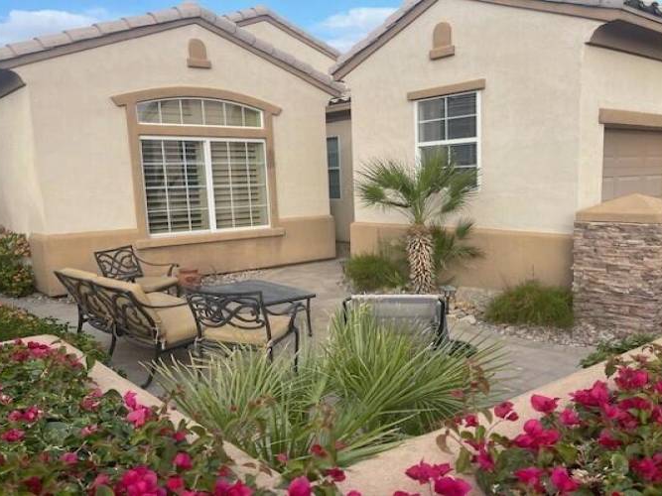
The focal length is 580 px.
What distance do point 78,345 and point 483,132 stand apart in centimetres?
618

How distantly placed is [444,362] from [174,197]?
8052 mm

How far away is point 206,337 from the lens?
211 inches

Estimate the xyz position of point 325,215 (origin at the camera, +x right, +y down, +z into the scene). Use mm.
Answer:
(-128, -698, 12509)

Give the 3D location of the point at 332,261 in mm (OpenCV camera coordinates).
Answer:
(44, 293, 12625)

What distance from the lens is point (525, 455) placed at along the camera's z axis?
1976 millimetres

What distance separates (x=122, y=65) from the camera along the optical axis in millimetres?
9754

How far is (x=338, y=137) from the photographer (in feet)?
46.4

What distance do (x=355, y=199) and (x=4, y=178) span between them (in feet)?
21.8

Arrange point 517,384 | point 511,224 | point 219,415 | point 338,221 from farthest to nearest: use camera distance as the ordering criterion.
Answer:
point 338,221
point 511,224
point 517,384
point 219,415

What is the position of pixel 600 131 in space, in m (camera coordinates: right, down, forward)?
(3.51, -1.52, 7.48)

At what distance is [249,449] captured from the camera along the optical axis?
101 inches

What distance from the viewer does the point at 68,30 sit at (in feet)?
29.9

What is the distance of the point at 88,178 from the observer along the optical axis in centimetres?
954

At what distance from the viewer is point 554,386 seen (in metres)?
2.90

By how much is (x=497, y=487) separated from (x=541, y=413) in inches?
25.9

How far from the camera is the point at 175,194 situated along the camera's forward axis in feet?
34.8

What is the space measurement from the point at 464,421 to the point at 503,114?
6.45 metres

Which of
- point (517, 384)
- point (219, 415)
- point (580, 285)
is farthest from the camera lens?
point (580, 285)

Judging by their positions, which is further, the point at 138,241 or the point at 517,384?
the point at 138,241

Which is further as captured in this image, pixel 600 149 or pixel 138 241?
pixel 138 241

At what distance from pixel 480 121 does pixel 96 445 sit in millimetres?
7428

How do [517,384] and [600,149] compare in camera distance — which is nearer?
[517,384]
